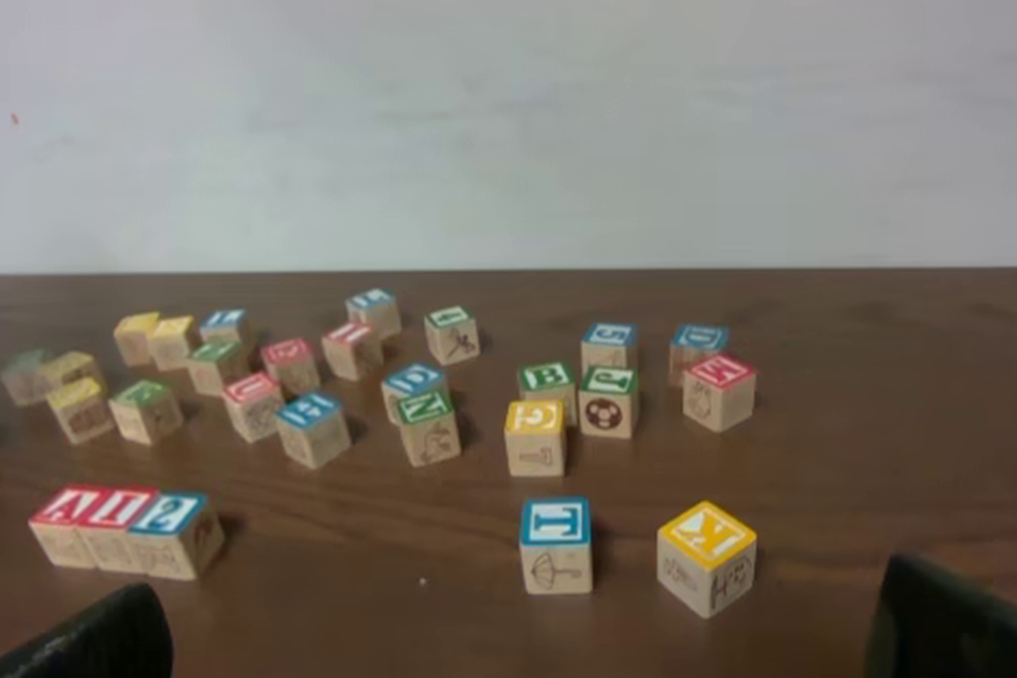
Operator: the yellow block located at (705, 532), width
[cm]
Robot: 2.7
